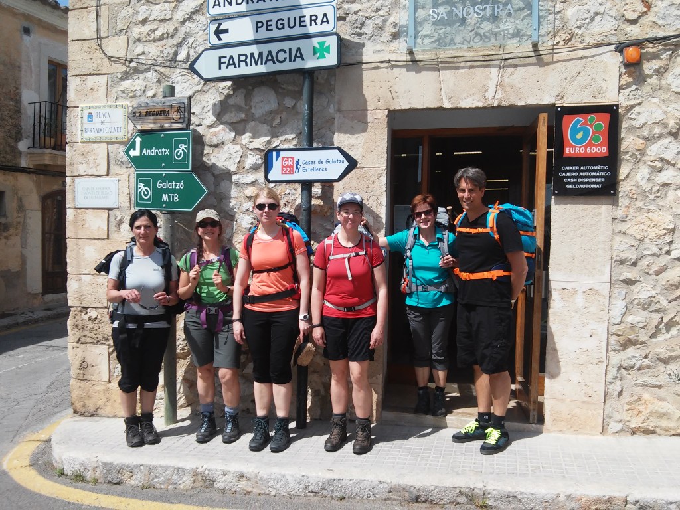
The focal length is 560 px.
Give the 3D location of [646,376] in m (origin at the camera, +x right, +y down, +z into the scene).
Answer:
(2.14, 0.85, 3.93)

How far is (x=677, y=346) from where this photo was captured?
3.88 m

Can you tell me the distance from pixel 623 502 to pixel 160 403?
11.6 ft

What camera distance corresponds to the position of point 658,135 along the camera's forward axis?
388cm

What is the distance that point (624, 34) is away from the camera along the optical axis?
3.91 meters

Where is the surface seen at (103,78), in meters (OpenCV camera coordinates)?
(-2.03, -1.52, 4.81)

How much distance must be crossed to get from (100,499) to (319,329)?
67.7 inches

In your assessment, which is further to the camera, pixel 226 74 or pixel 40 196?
pixel 40 196

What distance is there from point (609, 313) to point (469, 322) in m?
1.04

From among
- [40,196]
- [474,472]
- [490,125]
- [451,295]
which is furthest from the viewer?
[40,196]

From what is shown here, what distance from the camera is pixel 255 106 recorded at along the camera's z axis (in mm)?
4551

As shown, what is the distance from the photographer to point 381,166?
14.0 ft

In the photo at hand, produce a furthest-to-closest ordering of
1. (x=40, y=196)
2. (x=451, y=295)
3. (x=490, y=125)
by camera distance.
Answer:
(x=40, y=196) → (x=490, y=125) → (x=451, y=295)

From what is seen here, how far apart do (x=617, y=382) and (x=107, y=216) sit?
420 cm

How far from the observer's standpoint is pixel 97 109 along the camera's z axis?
4781mm

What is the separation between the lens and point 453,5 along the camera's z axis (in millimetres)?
4156

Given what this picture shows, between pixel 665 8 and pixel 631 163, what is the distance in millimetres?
1078

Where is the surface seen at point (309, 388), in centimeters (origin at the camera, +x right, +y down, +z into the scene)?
(-24, 107, 448)

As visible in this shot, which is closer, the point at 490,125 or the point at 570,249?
the point at 570,249

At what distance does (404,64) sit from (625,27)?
155 cm

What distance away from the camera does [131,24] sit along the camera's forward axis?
4.75 m

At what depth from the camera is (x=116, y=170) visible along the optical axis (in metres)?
4.79
